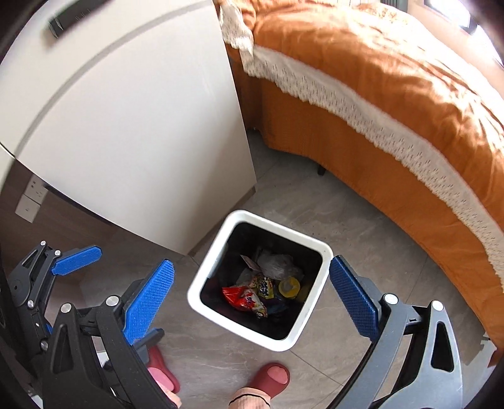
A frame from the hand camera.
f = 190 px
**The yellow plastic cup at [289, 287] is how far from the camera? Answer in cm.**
47.9 cm.

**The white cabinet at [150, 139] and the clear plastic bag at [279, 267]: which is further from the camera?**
The clear plastic bag.

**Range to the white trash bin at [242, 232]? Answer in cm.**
40.6 cm.

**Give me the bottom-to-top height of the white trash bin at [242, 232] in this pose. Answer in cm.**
29.6 cm.

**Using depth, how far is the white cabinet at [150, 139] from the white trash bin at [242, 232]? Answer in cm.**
25.7 cm.

